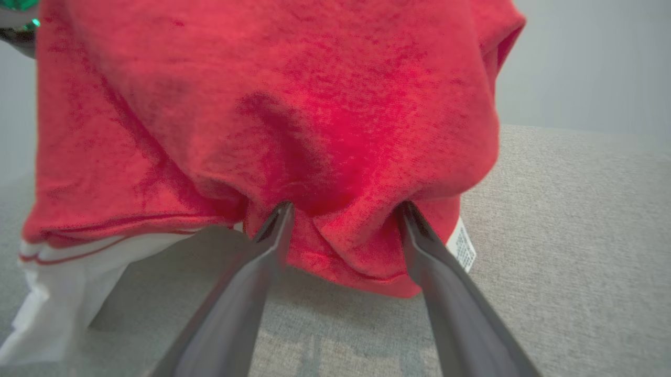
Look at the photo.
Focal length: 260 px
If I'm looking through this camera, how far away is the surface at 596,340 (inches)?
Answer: The camera is 5 inches from the surface at 596,340.
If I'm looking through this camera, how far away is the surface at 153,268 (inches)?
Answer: The camera is 8 inches from the surface at 153,268.
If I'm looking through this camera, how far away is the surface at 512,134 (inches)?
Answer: The camera is 12 inches from the surface at 512,134.
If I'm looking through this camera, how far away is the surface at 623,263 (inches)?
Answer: The camera is 6 inches from the surface at 623,263.
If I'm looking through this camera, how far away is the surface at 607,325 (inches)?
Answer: The camera is 5 inches from the surface at 607,325.
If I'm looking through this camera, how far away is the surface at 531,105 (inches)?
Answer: The camera is 23 inches from the surface at 531,105.
